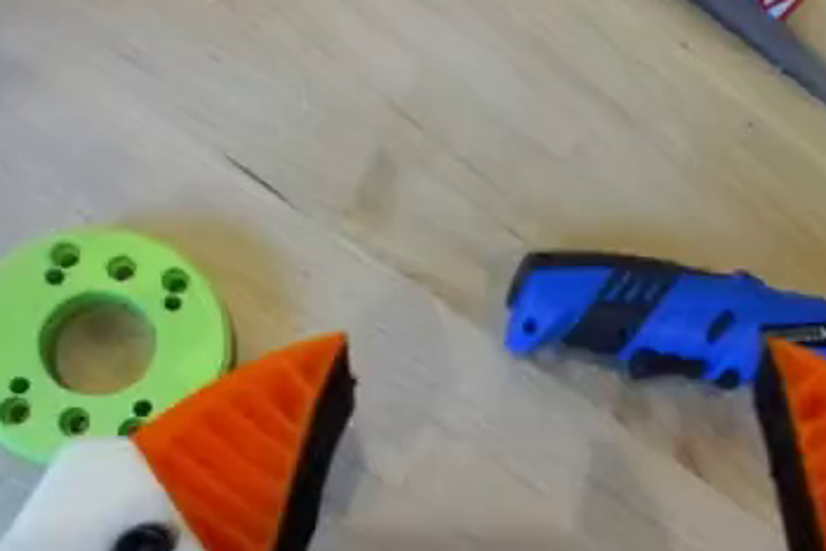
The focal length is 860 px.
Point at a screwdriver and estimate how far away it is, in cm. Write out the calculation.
Position in the image: (676, 321)
Endpoints: (715, 387), (728, 273)
Apparent span = sqrt((728 - 715)^2 + (387 - 273)^2) = 115 px
Physical span ≈ 4.9 cm
Depth = focal length * physical span / apparent span = 860 * 4.9 / 115 = 36.6 cm
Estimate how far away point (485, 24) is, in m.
0.415
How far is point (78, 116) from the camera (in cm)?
34.3
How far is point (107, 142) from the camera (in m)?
0.344
